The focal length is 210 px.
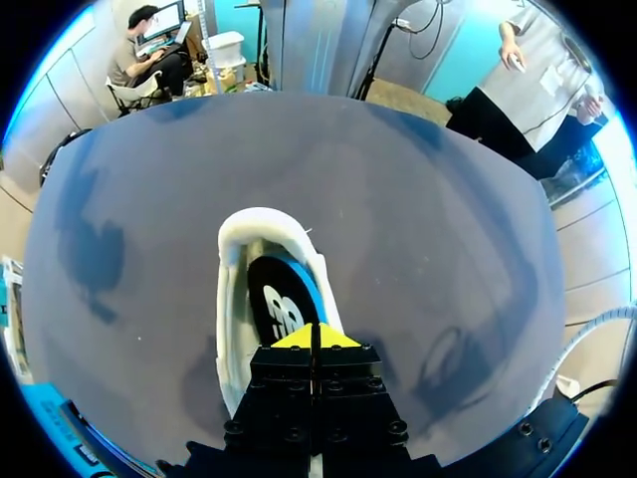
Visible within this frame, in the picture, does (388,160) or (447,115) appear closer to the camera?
(388,160)

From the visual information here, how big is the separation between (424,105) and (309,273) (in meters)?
2.339

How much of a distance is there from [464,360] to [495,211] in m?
0.262

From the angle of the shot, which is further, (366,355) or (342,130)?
(342,130)

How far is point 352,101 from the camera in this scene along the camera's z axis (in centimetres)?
30.4

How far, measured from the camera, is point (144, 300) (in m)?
0.175

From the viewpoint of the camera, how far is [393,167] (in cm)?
26.5

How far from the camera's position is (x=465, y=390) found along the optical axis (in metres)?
0.181

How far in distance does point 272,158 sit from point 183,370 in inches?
10.63

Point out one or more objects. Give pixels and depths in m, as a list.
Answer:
- insole [276, 298]: 0.119 m

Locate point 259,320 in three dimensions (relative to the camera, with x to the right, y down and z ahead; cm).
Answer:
(-3.8, 5.1, 13.0)

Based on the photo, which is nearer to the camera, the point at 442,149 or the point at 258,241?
the point at 258,241

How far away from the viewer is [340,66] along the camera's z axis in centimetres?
45.1

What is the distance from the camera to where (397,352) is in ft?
0.635

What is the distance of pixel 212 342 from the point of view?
17.6 centimetres

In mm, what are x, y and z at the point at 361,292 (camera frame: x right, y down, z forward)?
(46, 50, 209)

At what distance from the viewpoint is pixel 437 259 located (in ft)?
0.760

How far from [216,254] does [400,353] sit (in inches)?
8.79
